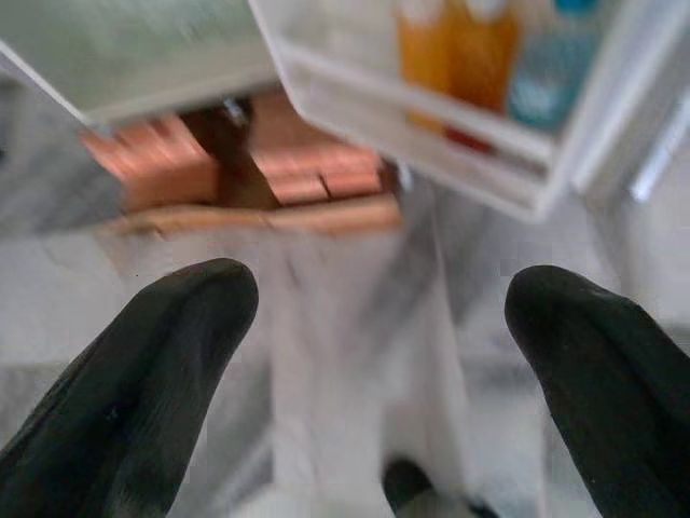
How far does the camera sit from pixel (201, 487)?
About 71.7 centimetres

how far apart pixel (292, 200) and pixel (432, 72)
About 46.2 centimetres

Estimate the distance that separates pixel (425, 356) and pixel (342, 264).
About 21.8 centimetres

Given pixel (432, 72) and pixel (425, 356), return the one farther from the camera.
Pixel (425, 356)

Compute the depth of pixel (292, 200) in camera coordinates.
About 83.0 centimetres

